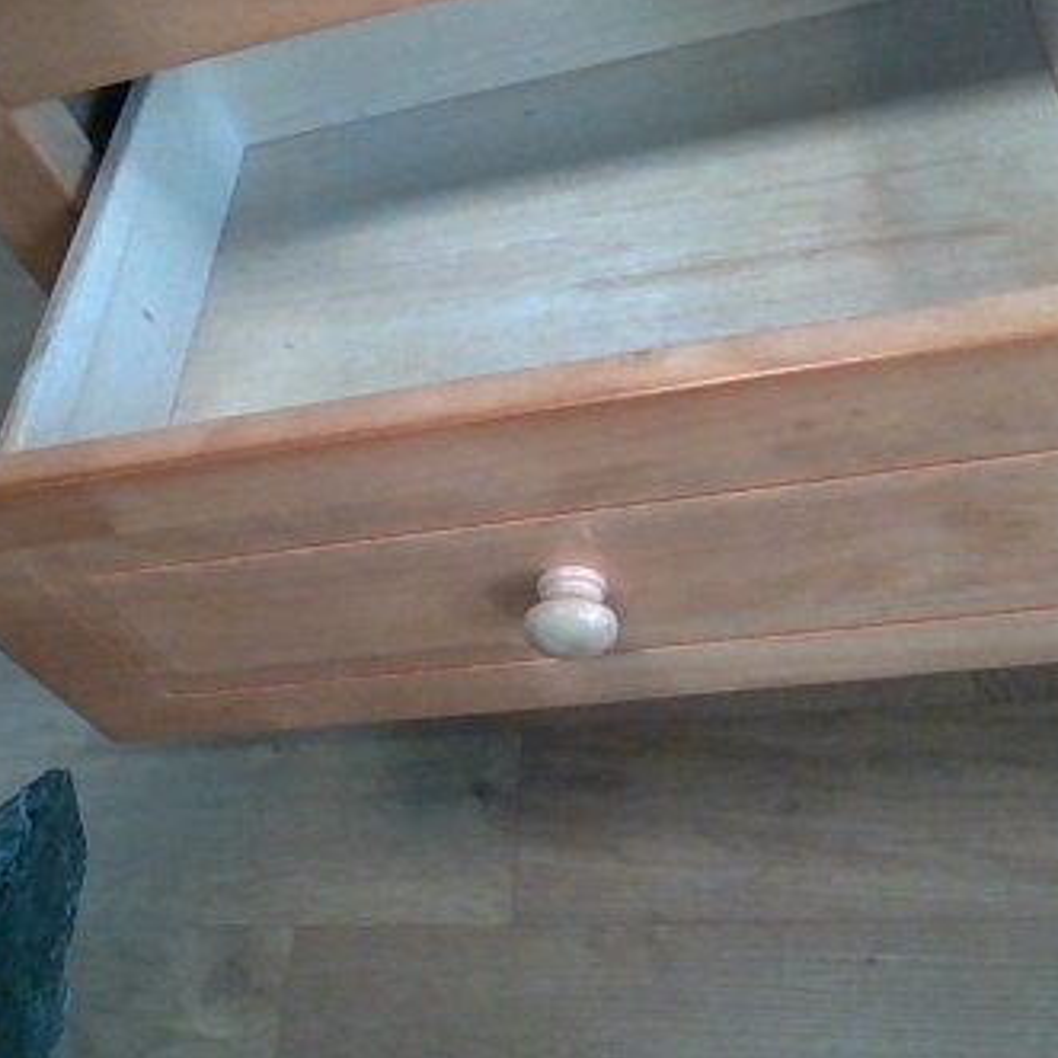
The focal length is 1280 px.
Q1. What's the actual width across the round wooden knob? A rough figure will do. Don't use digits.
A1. Two centimetres.

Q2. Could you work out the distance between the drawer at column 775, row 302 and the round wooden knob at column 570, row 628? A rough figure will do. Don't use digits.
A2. Sixteen centimetres.

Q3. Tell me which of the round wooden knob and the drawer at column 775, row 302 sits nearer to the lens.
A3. The round wooden knob.

